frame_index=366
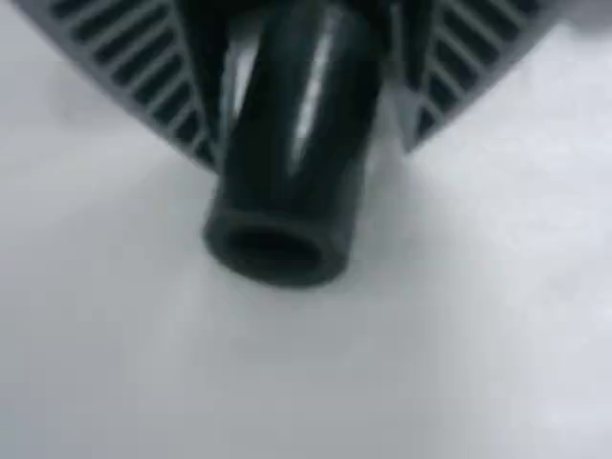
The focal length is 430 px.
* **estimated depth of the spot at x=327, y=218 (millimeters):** 103
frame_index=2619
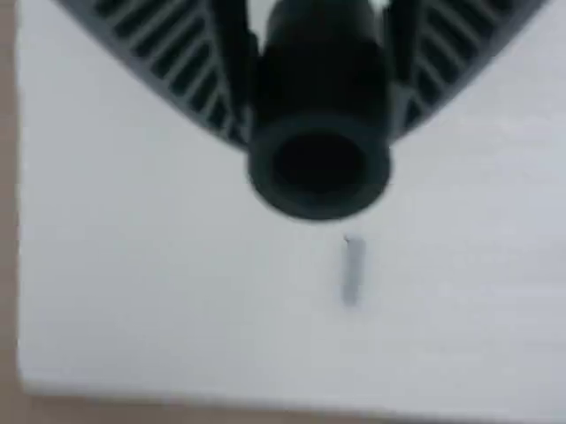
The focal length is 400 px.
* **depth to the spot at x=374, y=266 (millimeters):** 280
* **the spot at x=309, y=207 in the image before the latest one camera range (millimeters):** 100
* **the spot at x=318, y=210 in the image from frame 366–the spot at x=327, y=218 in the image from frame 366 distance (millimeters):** 3
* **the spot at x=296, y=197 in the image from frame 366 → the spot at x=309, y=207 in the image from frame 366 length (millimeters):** 4
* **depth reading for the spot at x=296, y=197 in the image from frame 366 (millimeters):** 100
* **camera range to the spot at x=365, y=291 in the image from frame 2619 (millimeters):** 280
